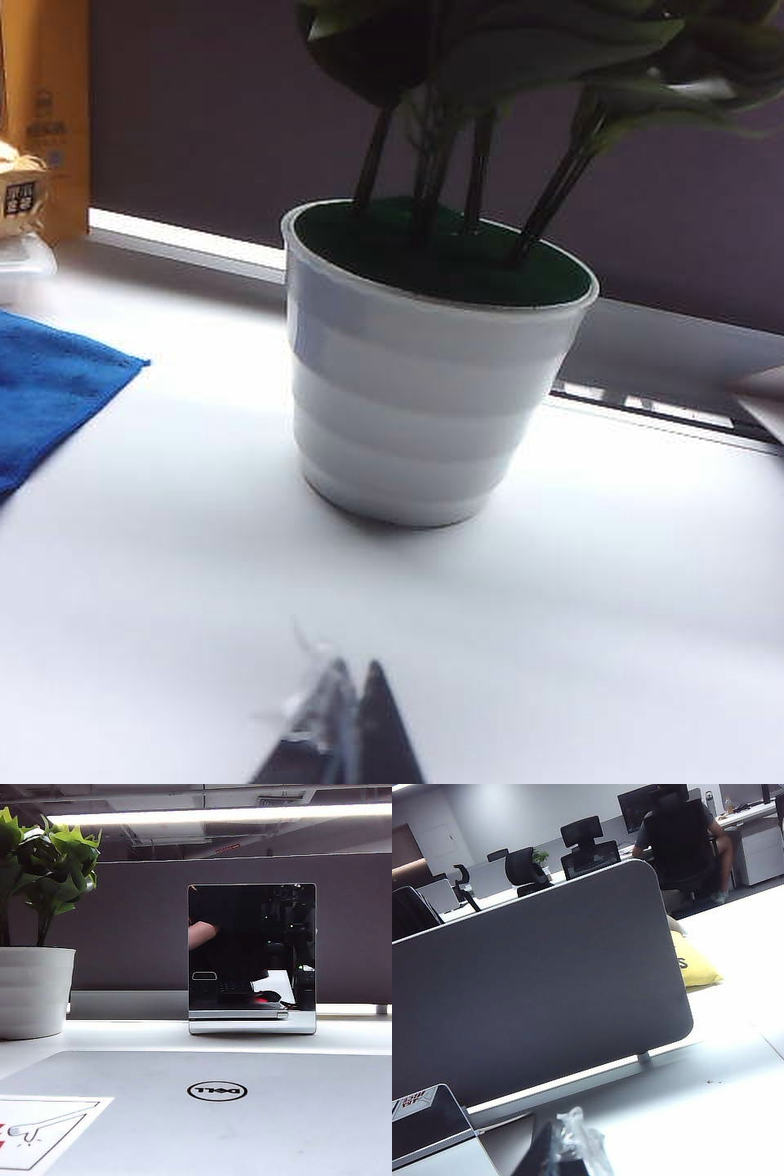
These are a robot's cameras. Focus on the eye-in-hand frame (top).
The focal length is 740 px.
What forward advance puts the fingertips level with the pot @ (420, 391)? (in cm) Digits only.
22.9
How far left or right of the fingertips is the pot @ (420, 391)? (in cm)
0.5 to the right
